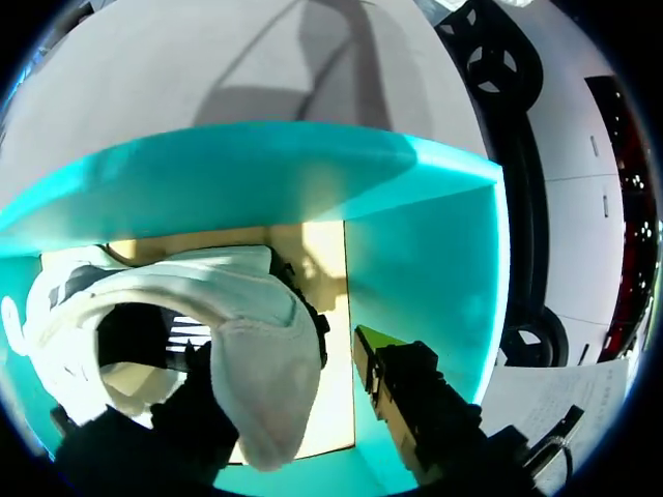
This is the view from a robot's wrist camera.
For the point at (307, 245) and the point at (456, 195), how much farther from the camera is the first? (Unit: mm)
105 mm
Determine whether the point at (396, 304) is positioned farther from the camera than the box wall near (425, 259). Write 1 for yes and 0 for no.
1
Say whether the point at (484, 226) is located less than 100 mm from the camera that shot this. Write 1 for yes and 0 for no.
1
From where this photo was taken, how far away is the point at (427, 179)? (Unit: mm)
56 mm
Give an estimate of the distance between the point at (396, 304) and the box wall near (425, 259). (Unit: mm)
37 mm
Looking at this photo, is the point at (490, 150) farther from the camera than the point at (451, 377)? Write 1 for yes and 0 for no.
1
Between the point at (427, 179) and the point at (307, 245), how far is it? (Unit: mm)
128 mm
